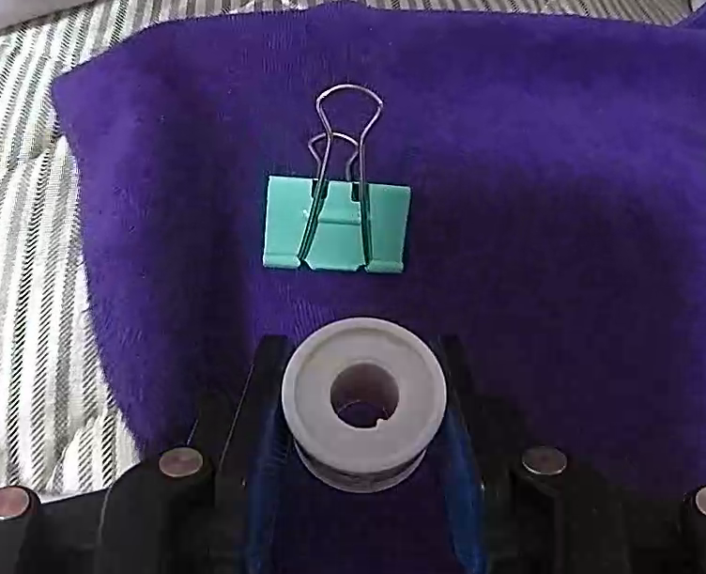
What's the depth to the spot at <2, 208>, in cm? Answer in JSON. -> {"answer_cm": 17.1}
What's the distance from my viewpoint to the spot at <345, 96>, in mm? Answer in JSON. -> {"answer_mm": 190}
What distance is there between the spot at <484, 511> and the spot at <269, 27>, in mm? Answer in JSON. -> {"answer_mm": 159}
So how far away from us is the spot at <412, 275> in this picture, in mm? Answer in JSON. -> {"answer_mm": 174}
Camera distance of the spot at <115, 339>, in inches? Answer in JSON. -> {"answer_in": 4.8}
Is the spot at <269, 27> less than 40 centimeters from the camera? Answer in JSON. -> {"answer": true}
